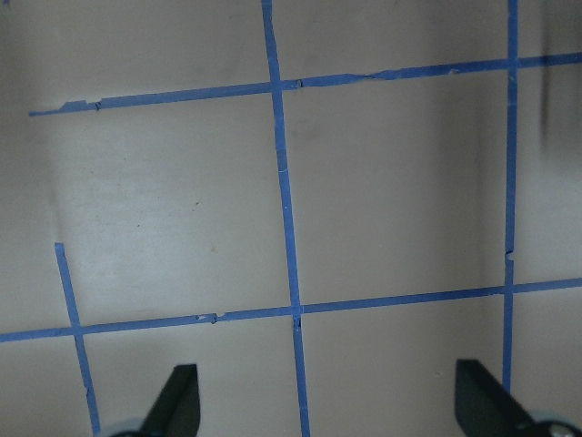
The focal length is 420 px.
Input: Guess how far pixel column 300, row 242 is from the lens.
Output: Approximately 458 mm
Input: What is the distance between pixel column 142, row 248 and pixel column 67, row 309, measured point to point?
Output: Approximately 111 mm
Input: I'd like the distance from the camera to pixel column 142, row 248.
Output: Approximately 456 mm
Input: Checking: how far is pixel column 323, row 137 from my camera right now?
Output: Approximately 435 mm
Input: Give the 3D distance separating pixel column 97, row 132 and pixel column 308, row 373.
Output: Approximately 349 mm
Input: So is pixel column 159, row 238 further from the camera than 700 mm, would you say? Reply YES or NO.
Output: NO
